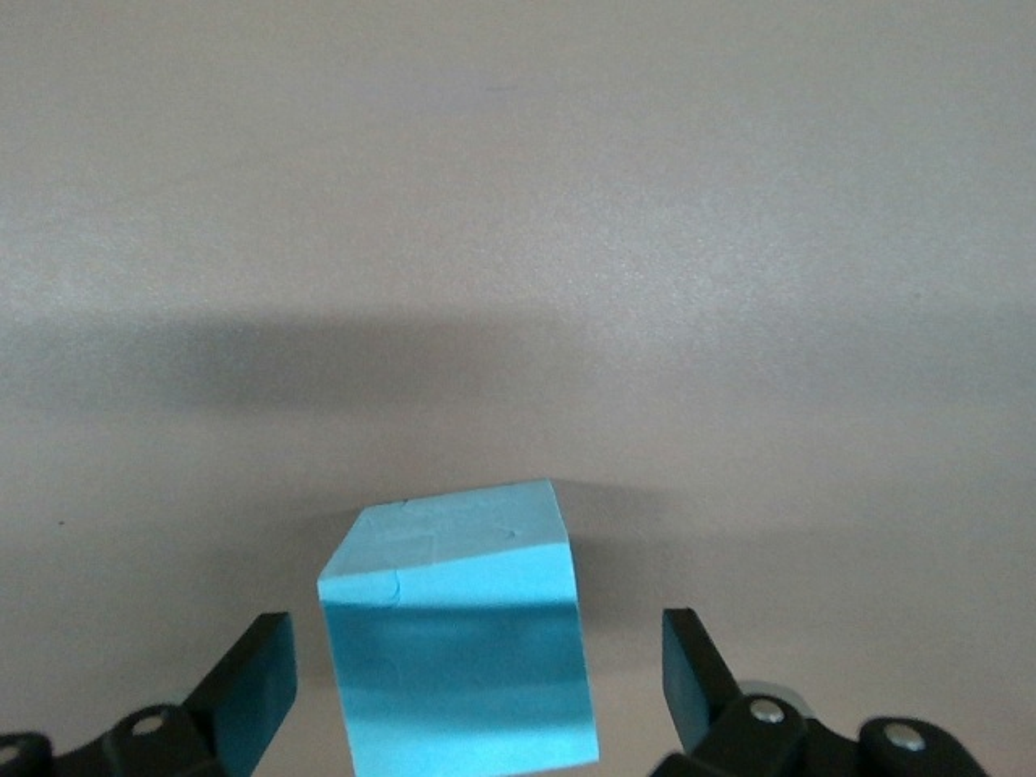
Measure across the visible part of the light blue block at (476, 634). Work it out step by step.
Physical size ≈ 5.9 cm
Opposite edges: (333, 657), (578, 619)
Size in pixels = √((578 − 333)² + (657 − 619)²) = 248 px
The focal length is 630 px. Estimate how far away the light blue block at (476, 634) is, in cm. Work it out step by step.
Distance from the camera = focal length × physical size / size in pixels = 630 × 5.9 / 248 = 15.0 cm
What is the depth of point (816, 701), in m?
0.218
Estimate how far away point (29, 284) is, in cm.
19.4
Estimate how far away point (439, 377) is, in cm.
20.1
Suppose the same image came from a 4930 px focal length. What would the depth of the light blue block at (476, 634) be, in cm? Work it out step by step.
Distance from the camera = focal length × physical size / size in pixels = 4930 × 5.9 / 248 = 117.3 cm
